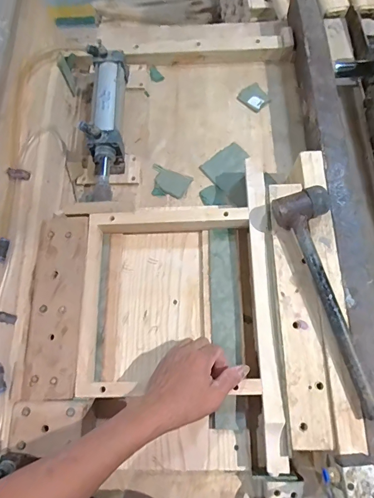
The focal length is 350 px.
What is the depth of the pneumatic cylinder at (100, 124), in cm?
68.3
